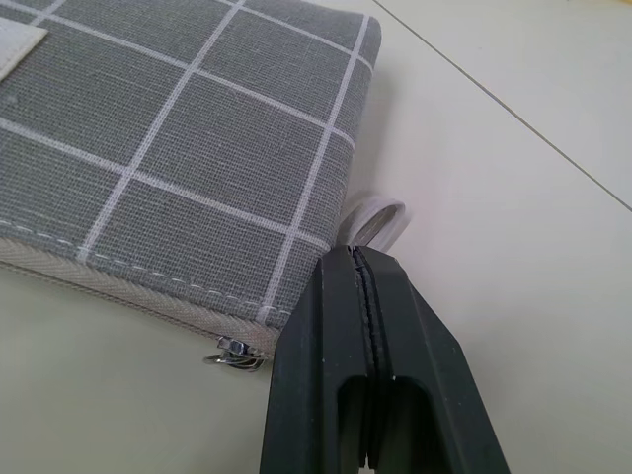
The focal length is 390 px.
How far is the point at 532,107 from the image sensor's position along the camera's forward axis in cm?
17.7

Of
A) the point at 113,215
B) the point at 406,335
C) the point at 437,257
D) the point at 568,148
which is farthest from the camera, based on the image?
the point at 568,148

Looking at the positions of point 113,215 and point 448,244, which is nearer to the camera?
point 113,215

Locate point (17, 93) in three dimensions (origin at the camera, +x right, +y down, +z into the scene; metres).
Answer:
(-0.070, -0.034, 0.091)

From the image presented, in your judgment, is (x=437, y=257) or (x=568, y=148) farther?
(x=568, y=148)

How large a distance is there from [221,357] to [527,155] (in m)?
0.144

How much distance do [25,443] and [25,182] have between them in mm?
55

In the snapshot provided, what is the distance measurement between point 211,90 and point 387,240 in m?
0.064

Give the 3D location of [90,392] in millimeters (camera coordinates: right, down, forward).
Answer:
(-47, 34, 83)

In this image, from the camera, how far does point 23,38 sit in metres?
0.101

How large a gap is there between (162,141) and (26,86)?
0.035 metres

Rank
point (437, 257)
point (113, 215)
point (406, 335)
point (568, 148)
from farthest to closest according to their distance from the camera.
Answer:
point (568, 148) > point (437, 257) > point (113, 215) > point (406, 335)

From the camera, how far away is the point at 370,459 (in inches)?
2.49

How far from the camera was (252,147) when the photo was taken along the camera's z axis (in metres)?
0.101

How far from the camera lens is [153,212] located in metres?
0.088

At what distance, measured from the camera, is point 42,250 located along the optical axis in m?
0.080

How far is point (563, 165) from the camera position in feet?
0.525

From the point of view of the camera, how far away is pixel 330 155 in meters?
0.106

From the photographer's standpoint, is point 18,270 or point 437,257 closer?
point 18,270

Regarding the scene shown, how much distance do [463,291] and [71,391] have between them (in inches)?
4.11

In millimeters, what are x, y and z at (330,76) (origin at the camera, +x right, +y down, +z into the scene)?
(6, -50, 122)

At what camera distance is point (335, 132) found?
4.39 inches
